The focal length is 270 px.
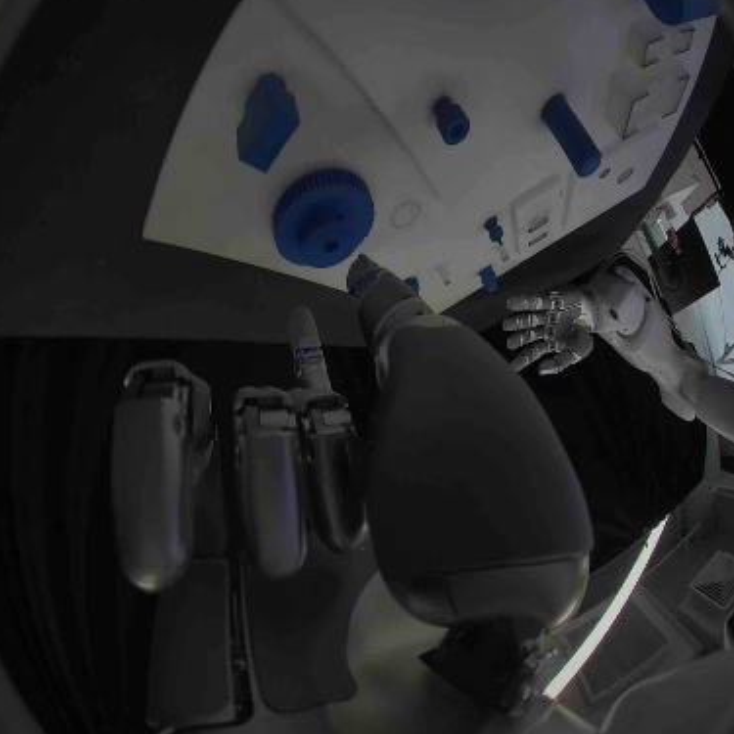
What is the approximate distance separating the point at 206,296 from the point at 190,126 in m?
0.12

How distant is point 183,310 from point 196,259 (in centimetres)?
4.9

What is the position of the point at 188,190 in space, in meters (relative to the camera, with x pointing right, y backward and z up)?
(-0.083, -0.096, 0.065)

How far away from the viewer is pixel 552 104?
0.298 feet

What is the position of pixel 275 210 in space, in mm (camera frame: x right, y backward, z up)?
(-50, -129, 68)

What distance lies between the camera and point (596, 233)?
32.8 centimetres

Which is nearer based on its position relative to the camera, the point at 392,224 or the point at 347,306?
the point at 392,224

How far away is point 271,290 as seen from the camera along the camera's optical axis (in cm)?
20.0

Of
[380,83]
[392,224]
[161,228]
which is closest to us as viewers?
[380,83]

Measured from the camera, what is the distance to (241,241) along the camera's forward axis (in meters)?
0.14

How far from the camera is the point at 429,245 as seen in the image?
0.729ft

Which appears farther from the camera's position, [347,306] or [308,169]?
[347,306]

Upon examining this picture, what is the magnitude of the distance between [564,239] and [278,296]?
0.39 m

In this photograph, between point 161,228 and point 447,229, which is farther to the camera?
point 447,229

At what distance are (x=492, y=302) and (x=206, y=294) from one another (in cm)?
46.5

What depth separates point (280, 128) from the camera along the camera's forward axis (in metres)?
0.07

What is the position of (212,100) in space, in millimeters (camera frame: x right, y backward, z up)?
(-58, -69, 79)

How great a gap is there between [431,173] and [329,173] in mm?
58

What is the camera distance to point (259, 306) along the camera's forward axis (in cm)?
21.4

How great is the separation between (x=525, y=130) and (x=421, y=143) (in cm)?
7.0

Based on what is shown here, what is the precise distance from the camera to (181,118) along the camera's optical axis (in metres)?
0.07

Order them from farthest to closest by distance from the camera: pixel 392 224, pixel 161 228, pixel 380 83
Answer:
pixel 392 224 > pixel 161 228 > pixel 380 83

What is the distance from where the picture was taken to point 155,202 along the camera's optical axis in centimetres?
9.2
